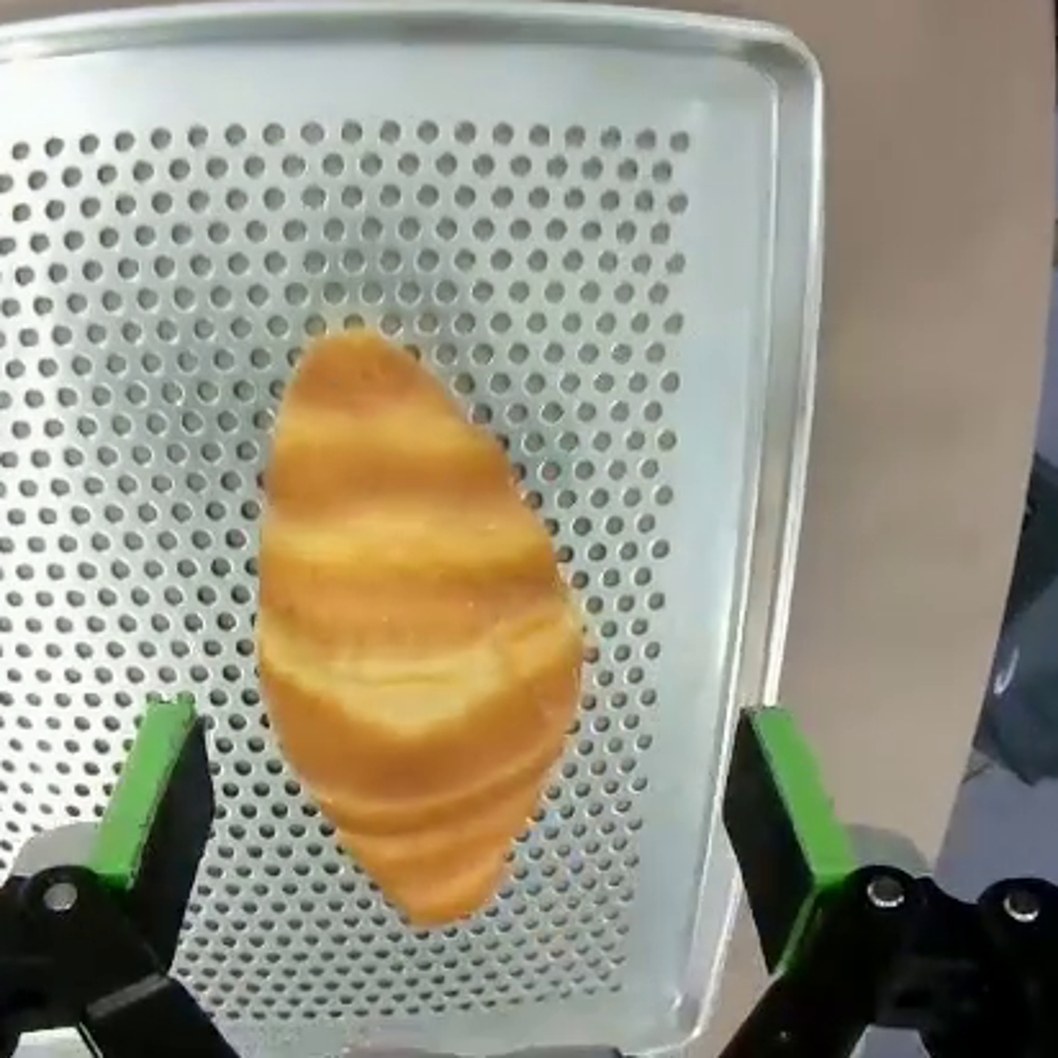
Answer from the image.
Is the bread at (417, 630) small enough across to fit a 20 cm opening?
A. No B. Yes
=> B
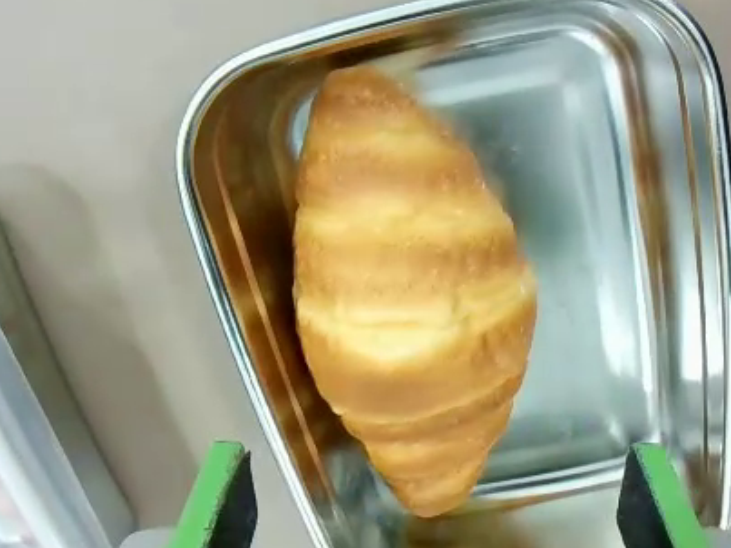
Is the golden croissant at (412, 309) small enough across to fit a 20 cm opening?
A. Yes B. No
=> A
